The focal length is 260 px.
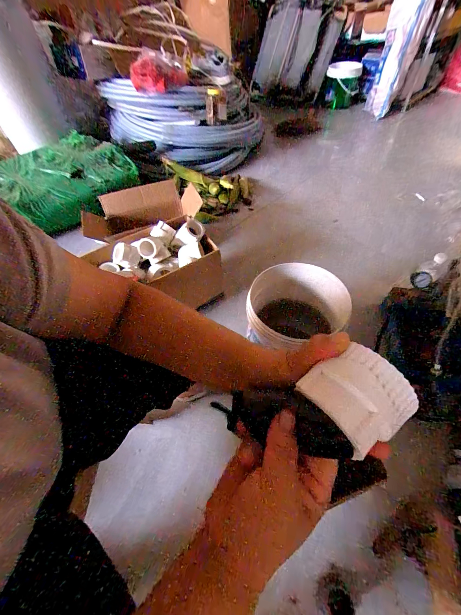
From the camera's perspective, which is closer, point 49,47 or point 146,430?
point 146,430

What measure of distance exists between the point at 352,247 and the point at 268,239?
444 mm

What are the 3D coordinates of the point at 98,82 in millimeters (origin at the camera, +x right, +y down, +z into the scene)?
(-812, -1384, 1598)

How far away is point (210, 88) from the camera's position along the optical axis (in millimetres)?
1498

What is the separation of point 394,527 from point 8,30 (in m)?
2.675

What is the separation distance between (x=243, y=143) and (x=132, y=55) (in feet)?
2.395

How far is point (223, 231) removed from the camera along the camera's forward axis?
4.643 feet

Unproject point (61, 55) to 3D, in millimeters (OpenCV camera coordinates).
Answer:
(-950, -1415, 1461)

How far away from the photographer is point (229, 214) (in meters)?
1.429

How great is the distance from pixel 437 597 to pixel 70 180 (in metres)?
1.920

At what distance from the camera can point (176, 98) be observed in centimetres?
147.8

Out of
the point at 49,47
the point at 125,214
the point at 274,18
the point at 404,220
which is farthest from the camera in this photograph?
the point at 274,18

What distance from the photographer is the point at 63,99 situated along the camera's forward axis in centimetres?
161.8

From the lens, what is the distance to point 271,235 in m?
1.442

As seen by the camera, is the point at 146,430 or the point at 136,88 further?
the point at 136,88

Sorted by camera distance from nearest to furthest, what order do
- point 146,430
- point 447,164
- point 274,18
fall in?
point 146,430 < point 274,18 < point 447,164

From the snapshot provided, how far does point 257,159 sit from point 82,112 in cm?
117.2

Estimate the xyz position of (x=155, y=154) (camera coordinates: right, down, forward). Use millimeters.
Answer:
(-451, -913, 1555)

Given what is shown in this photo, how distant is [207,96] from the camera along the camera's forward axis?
1515 mm

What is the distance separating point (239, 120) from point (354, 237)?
3.612 feet

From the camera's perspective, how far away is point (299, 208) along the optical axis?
4.793 feet

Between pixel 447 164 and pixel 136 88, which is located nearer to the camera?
pixel 136 88

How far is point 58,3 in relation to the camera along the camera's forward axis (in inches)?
50.32
